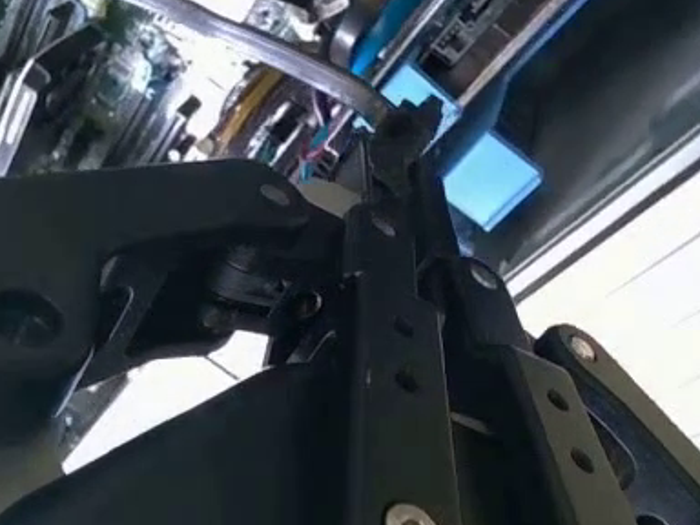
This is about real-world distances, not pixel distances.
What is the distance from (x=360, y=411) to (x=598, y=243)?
137mm

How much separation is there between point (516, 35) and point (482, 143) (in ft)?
0.103

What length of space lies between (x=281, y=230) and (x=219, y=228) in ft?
0.033

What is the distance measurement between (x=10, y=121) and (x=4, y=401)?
306 mm

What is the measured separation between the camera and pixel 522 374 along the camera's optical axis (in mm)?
93

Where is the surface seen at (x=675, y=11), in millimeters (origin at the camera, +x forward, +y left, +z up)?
(237, -111, 86)

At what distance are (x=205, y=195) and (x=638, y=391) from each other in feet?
0.231

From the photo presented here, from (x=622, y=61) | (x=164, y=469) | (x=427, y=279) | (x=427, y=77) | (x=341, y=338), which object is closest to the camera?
(x=164, y=469)

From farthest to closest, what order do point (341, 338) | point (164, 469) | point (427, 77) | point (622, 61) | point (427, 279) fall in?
point (622, 61) > point (427, 77) > point (427, 279) > point (341, 338) > point (164, 469)

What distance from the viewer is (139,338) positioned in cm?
9.6

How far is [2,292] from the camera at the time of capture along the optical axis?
0.071 meters

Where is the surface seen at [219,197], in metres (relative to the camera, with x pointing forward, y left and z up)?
(0.101, 0.018, 0.009)

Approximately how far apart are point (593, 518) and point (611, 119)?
0.585 feet

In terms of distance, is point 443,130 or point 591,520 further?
point 443,130

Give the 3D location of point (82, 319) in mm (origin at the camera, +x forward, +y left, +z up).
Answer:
(73, 27, -6)

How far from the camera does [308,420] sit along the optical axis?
0.083m

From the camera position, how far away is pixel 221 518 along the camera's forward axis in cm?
6.8

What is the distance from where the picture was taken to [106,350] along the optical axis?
0.297ft

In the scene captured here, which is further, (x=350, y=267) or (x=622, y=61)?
(x=622, y=61)

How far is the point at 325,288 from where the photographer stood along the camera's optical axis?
10.8 cm

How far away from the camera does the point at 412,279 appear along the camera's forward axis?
0.340 ft

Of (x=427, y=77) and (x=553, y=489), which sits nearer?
(x=553, y=489)

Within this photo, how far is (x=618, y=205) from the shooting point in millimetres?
185
